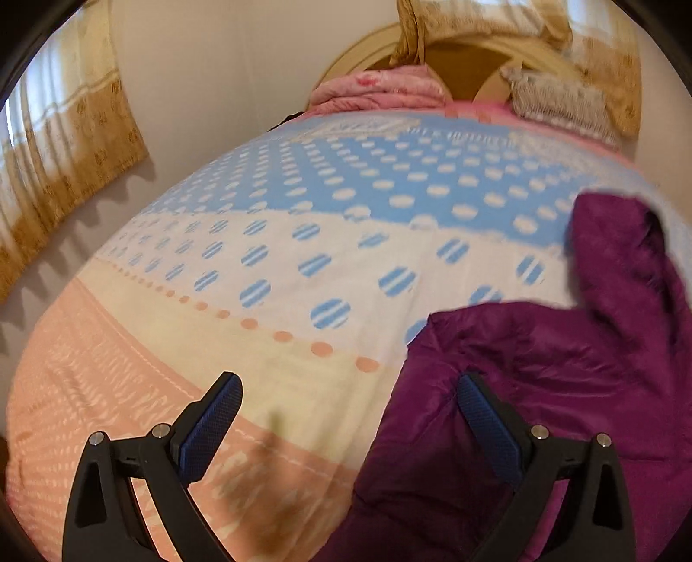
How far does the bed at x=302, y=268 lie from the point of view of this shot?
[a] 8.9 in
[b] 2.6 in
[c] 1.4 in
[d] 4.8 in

a

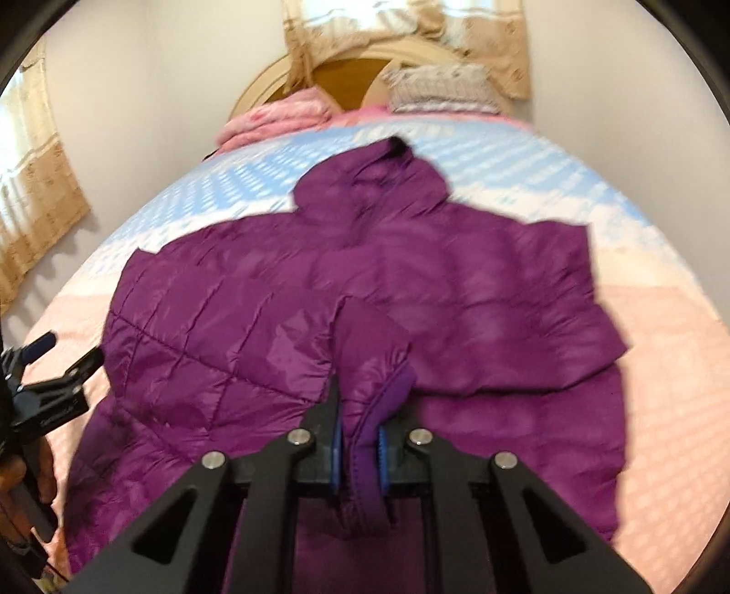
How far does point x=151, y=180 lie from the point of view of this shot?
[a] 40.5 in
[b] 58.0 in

b

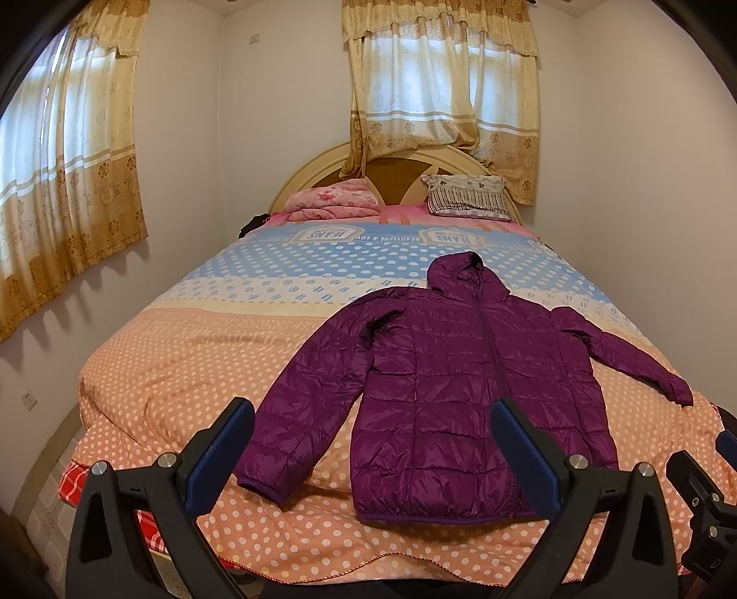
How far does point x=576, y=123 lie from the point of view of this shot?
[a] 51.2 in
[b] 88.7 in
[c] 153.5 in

a

